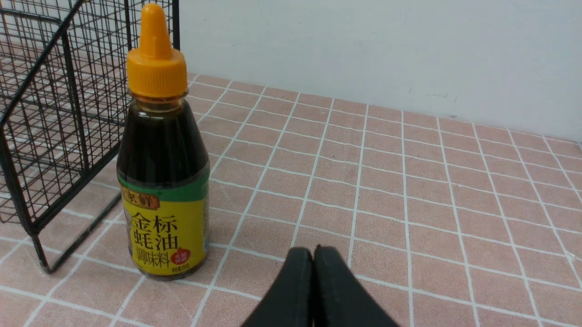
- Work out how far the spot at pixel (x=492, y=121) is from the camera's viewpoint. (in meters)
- 0.571 m
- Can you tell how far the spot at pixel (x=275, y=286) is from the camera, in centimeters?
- 9.2 cm
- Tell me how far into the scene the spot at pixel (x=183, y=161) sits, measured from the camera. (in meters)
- 0.257 m
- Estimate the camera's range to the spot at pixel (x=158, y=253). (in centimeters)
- 28.8 cm
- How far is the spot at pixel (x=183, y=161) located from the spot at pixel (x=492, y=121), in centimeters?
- 46.6 cm
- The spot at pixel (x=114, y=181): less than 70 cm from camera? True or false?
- True
